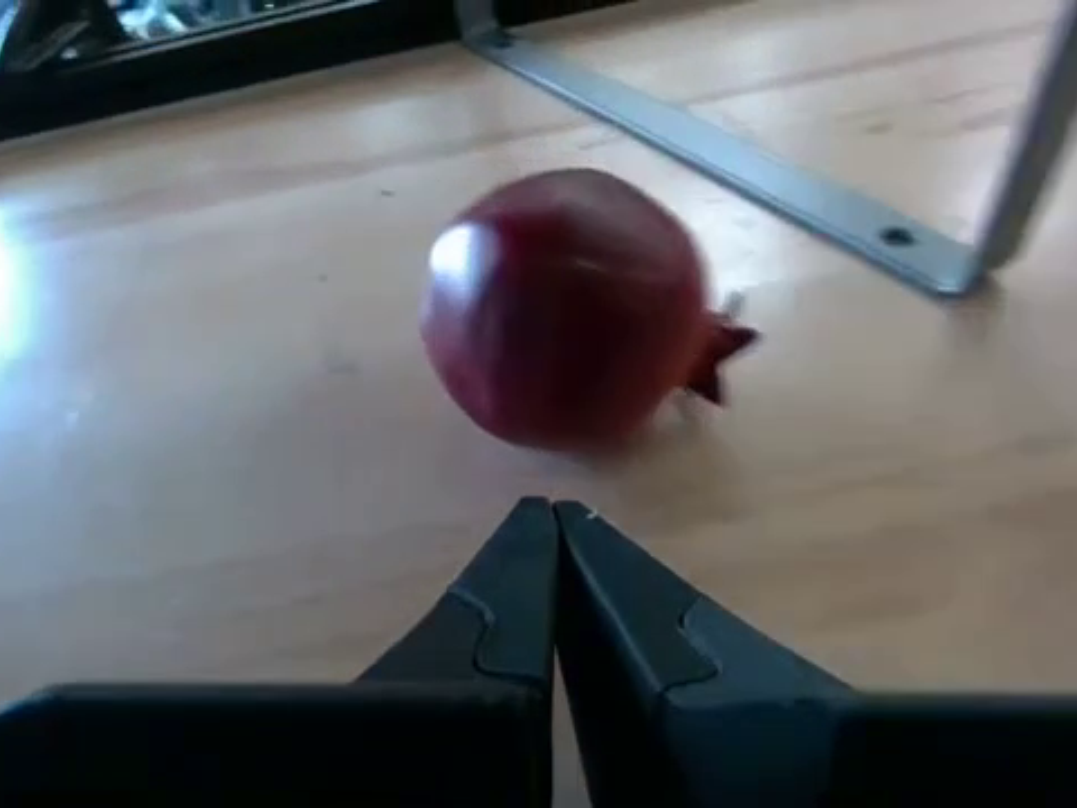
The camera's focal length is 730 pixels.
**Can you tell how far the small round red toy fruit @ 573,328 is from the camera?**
10.6 centimeters

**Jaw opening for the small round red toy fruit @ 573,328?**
4.5 centimeters

